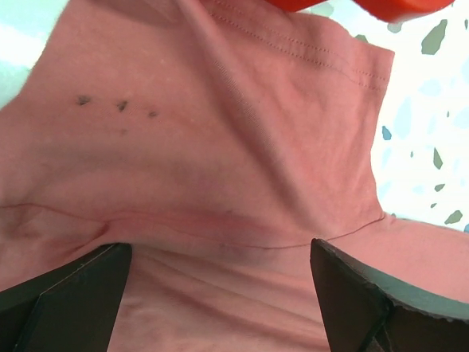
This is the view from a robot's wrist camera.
To be level with the cloth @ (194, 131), the gripper must still advance 4 centimetres.
To reach the cloth, the hand has to go left.
